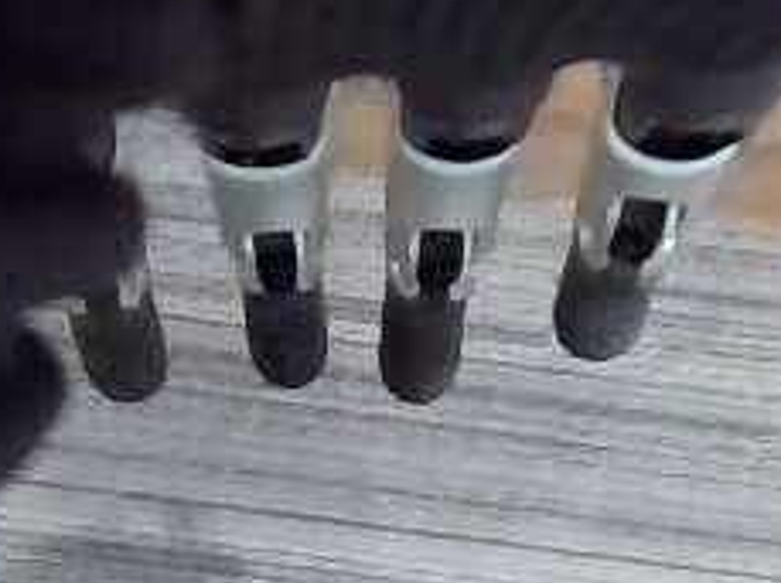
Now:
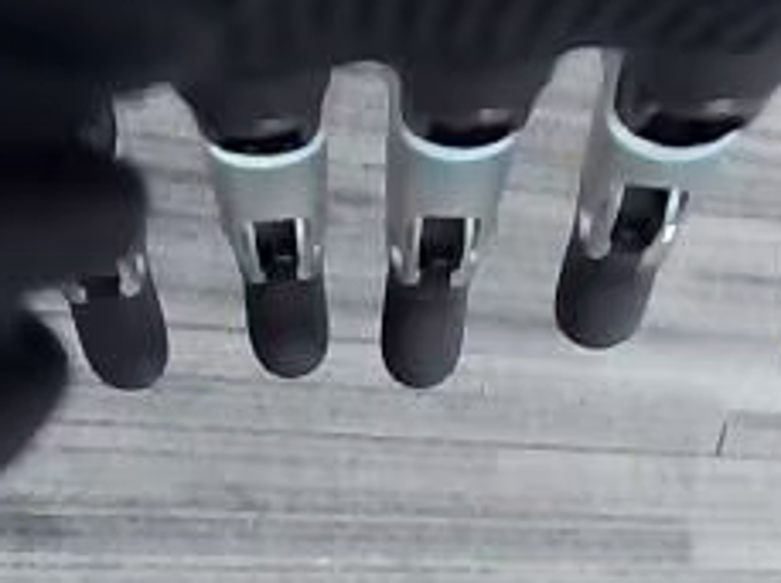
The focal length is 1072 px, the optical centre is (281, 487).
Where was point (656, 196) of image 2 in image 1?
on the gripper
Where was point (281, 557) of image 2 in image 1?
out of view
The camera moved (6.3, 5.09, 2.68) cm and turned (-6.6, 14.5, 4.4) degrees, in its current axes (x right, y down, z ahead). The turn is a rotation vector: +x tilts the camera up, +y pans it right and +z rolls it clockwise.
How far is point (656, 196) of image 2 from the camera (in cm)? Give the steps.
In image 1: it moves with the camera, so can't triangulate
Depth by eye ≈ 14.4 cm
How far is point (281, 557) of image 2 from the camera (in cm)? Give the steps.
In image 1: out of view, so can't triangulate
Depth by eye ≈ 62.4 cm
